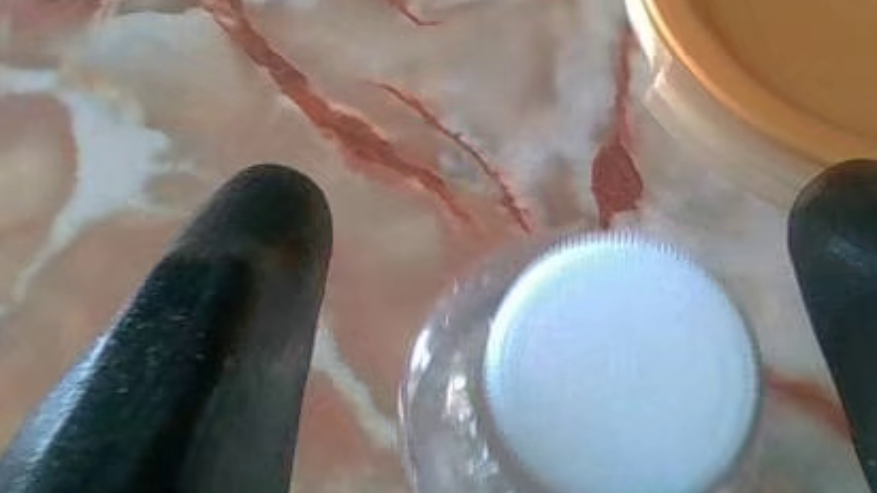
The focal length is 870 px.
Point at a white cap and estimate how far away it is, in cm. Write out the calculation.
Location: (619, 351)
Opposite edges: (520, 275), (719, 474)
Span in the image = sqrt((719 - 520)^2 + (474 - 275)^2) = 281 px
Real span: about 2.8 cm
Depth = focal length * real span / span in the image = 870 * 2.8 / 281 = 8.7 cm
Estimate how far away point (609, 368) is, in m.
0.087
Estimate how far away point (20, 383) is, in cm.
22.3
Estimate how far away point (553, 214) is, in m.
0.240
